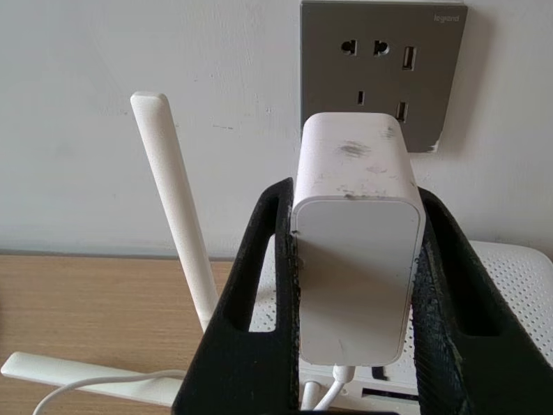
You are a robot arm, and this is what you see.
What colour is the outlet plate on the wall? The outlet plate is dark grey.
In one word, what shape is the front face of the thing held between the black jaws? Rectangular
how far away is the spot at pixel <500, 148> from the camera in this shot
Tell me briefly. Somewhere near 0.271 m.
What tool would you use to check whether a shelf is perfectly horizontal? A spirit level
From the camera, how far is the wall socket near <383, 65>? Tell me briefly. 0.239 m, roughly.
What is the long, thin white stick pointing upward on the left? A router antenna
